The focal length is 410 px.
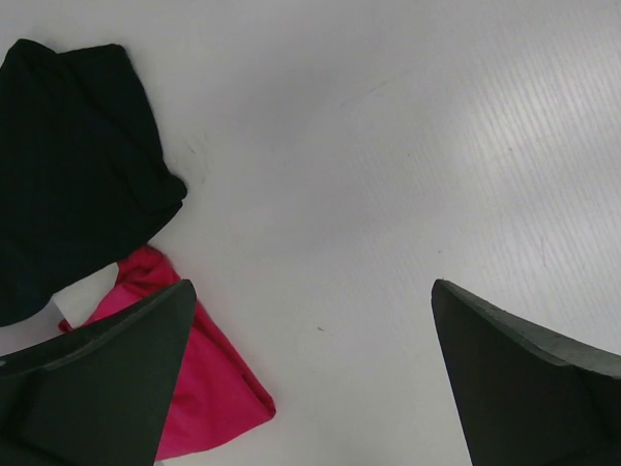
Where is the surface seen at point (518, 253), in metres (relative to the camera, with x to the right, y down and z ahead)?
(0.163, 0.016, 0.314)

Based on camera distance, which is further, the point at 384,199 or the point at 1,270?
the point at 1,270

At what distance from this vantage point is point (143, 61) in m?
0.350

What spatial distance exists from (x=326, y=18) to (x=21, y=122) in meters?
0.289

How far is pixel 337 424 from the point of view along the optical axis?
0.418 m

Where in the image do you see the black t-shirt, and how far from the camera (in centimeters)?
[65, 172], 37.0 centimeters

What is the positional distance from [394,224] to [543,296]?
0.132 meters

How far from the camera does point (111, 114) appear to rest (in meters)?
0.349

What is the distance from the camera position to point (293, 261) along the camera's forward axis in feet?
1.220

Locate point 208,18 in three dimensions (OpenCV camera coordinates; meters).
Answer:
(-0.081, -0.170, 0.323)

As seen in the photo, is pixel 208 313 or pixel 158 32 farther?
pixel 208 313

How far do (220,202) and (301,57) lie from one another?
0.471 feet

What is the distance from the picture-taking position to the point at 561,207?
296mm

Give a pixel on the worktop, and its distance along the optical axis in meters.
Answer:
(396, 141), 0.313 meters

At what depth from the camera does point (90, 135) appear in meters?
0.355

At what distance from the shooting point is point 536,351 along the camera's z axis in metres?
0.081

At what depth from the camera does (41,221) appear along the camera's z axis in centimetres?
38.6

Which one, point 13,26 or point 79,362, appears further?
point 13,26

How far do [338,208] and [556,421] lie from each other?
10.96 inches
